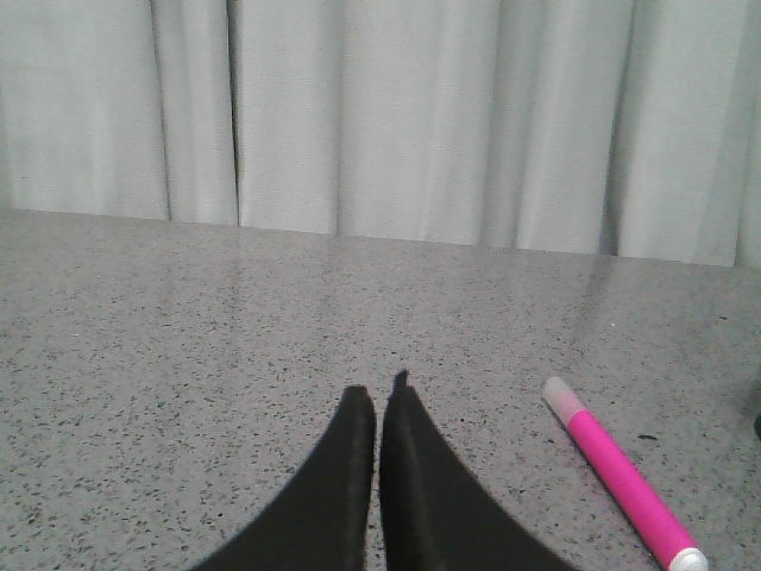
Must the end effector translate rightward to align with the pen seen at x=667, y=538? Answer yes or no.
Yes
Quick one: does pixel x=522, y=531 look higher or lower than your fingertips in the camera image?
Lower
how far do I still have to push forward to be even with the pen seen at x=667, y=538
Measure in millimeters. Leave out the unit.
78
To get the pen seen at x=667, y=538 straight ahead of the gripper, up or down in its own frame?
down
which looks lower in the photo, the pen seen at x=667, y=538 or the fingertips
The pen seen at x=667, y=538
